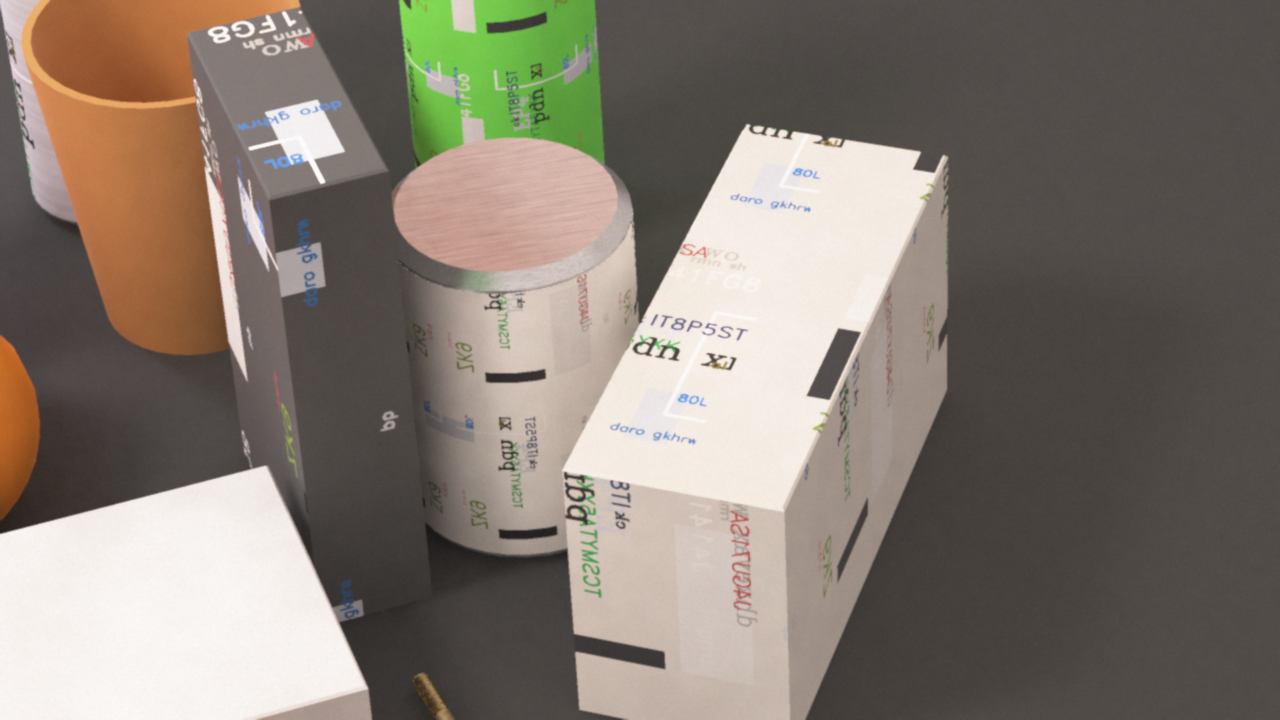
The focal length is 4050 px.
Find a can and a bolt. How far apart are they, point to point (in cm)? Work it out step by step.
Can: at (510, 330), depth ≈ 117.2 cm
Bolt: at (431, 698), depth ≈ 117.6 cm
Gap in the image plane ≈ 10.9 cm
Depth gap = 117.6 - 117.2 = 0.4 cm
Distance = √(gap in the image plane² + depth gap²) = √(10.9² + 0.4²) = 10.9 cm
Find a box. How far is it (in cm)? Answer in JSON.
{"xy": [759, 432], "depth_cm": 112.9}
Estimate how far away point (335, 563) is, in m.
1.198
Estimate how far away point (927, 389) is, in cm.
125.7
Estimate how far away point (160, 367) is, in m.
1.313
